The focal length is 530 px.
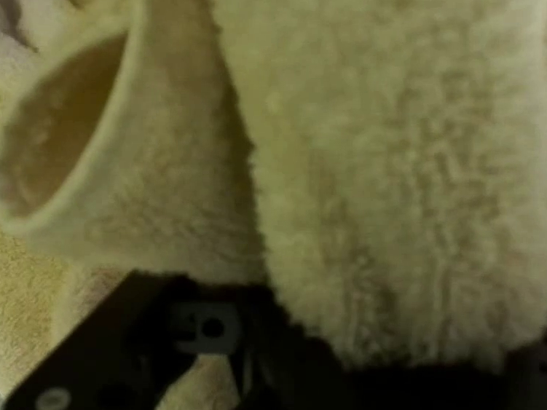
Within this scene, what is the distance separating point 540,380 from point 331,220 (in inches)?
1.52

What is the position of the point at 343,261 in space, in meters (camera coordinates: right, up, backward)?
(0.011, -0.009, -0.087)

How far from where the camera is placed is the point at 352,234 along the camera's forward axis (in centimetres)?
8.8

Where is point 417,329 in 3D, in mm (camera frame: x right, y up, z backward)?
(23, -20, -89)

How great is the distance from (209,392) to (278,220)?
2.02 inches

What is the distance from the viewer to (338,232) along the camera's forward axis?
0.284ft

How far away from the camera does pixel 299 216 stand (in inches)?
3.46

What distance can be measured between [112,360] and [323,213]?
0.045m

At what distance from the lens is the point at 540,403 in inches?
3.18

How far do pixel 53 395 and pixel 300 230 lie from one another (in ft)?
0.158

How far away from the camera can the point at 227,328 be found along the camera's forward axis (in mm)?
111

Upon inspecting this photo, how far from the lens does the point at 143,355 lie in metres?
0.096

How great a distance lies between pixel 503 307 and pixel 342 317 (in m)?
0.024

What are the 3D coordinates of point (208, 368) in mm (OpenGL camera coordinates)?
(-15, -37, -122)

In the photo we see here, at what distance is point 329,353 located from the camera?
91 mm

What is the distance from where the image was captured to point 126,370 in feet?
0.296

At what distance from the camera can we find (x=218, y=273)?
10.4cm
